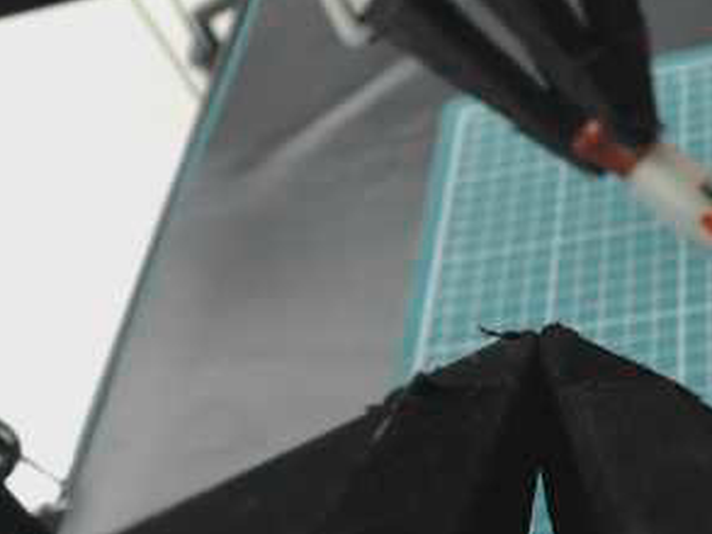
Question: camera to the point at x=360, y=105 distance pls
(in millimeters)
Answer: 659

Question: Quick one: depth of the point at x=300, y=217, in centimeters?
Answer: 62.1

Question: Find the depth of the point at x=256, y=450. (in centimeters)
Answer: 53.6

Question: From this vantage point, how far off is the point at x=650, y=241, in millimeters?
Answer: 537

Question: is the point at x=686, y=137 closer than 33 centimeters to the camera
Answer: no

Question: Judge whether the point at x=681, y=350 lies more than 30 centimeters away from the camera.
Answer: yes

